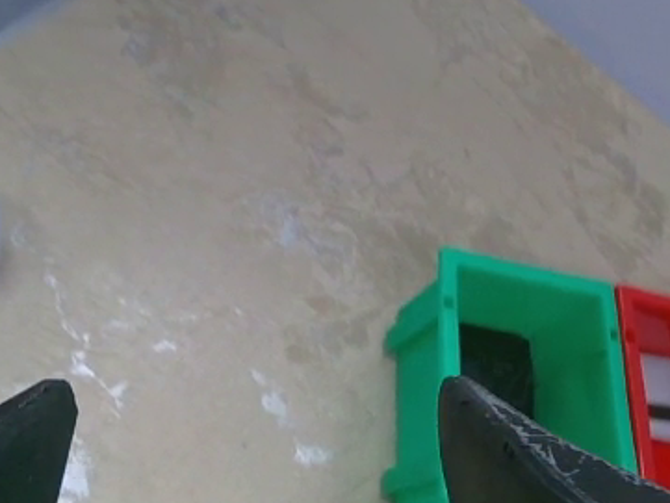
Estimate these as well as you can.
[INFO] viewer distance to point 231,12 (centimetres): 54.5
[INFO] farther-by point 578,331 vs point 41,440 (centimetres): 33.7
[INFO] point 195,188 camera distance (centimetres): 47.0
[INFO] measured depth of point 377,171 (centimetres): 52.8
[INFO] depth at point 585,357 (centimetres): 45.2
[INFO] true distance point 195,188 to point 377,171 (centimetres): 13.6
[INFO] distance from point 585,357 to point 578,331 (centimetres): 1.8
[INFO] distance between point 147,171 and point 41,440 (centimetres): 35.6
